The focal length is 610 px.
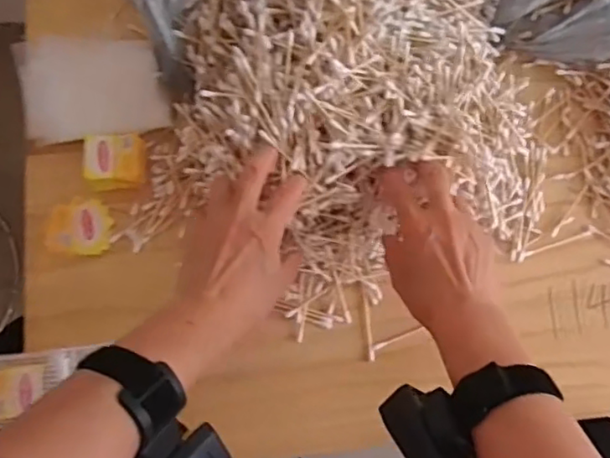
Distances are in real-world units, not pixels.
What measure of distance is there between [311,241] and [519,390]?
22.8 cm

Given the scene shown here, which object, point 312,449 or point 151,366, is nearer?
point 151,366

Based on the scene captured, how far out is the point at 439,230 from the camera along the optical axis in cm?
44.4

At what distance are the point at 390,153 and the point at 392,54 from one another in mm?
91

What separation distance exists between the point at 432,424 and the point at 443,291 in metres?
0.091

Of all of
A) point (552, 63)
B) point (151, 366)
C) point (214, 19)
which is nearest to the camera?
point (151, 366)

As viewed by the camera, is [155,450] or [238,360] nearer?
[155,450]

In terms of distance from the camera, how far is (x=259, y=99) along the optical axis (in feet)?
1.601

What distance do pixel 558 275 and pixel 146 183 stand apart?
385 mm

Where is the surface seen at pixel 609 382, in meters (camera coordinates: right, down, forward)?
(0.267, 0.135, 0.535)

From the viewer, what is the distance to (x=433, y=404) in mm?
380

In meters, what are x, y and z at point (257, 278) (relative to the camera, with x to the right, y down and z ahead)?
(-0.033, 0.035, 0.430)

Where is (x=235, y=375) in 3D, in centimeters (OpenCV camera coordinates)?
(-5.8, 12.2, 50.8)

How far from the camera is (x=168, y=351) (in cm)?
36.4

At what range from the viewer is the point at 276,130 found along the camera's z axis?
49.1 cm

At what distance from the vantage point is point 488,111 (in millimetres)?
531

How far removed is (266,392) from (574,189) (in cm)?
34.1

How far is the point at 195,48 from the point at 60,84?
0.410ft

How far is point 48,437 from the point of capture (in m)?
0.308

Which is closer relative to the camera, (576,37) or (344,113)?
(344,113)

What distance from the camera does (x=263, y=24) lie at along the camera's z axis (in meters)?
0.491

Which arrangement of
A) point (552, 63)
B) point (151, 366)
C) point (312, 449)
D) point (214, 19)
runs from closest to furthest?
point (151, 366)
point (312, 449)
point (214, 19)
point (552, 63)

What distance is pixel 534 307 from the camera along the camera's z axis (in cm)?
54.9
